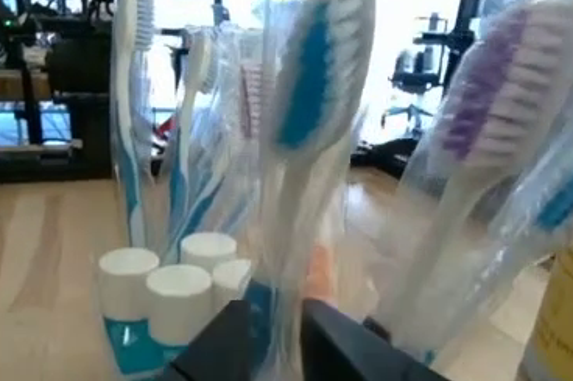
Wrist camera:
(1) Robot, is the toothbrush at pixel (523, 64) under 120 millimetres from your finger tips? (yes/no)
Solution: Yes
